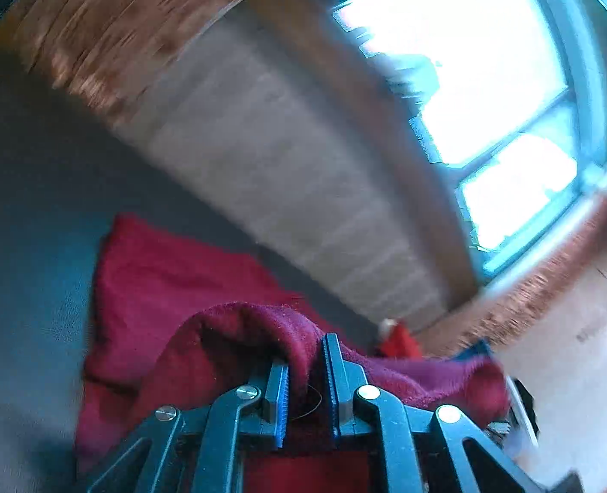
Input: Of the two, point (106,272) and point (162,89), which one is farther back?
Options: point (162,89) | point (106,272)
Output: point (162,89)
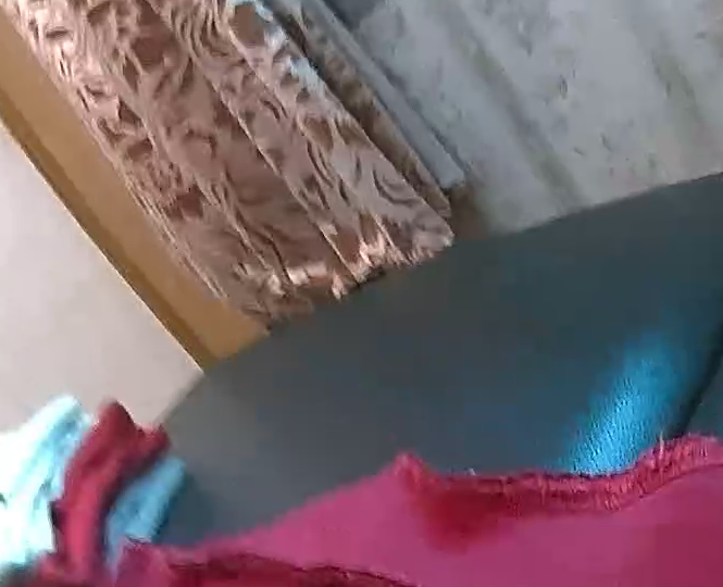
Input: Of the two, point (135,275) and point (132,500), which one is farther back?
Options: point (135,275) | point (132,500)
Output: point (135,275)
